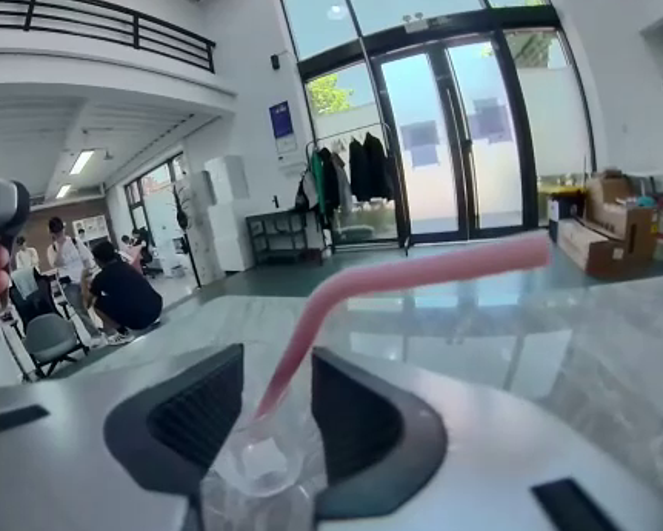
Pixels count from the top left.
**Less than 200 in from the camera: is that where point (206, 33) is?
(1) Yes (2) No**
(1) Yes

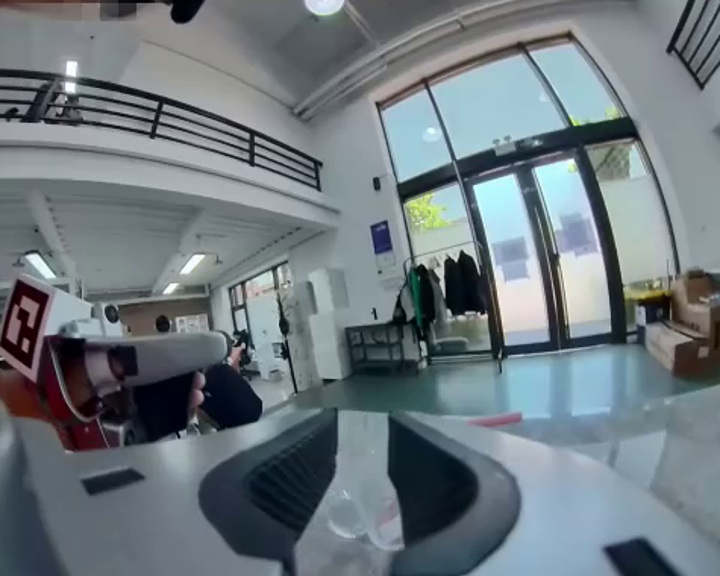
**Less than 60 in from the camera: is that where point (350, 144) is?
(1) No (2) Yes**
(1) No

